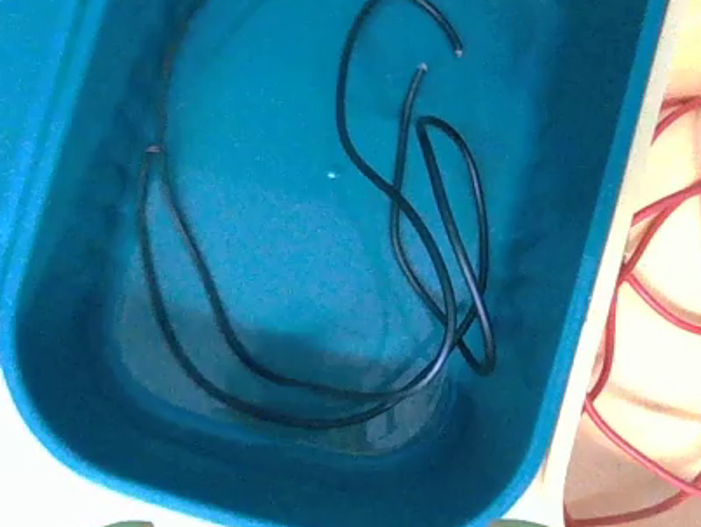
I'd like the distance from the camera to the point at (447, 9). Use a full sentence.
The range from the camera to the point at (447, 9) is 27.2 cm.
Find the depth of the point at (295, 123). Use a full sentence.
The camera is separated from the point at (295, 123) by 26.4 cm.
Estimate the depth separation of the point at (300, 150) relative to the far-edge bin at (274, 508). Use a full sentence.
How much farther the point at (300, 150) is than the far-edge bin at (274, 508) from the camera: 6.5 cm.
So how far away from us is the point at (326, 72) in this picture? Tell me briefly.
The depth of the point at (326, 72) is 26.7 cm.
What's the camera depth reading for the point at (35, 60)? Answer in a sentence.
The distance from the camera to the point at (35, 60) comes out to 25.6 cm.
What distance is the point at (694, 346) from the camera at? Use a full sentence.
The point at (694, 346) has a depth from the camera of 26.9 cm.
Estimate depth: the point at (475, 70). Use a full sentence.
From where the picture was taken, the point at (475, 70) is about 27.1 cm away.
